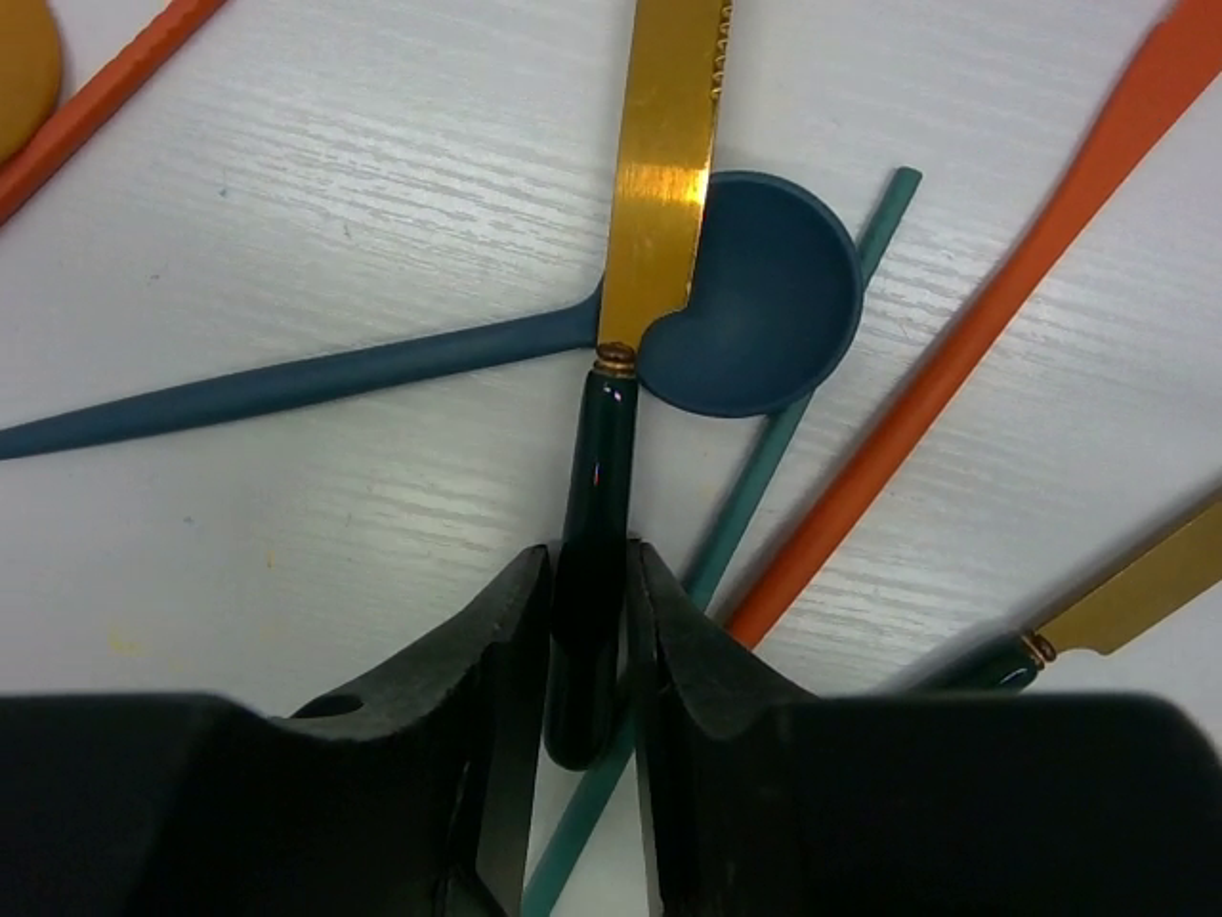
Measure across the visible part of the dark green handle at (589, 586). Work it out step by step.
Actual size: about 7.9 cm
Endpoints: (574, 769), (608, 371)
Apparent size = sqrt((608 - 574)^2 + (769 - 371)^2) = 399 px
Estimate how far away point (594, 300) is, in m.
0.135
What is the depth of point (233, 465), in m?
0.148
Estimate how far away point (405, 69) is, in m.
0.131
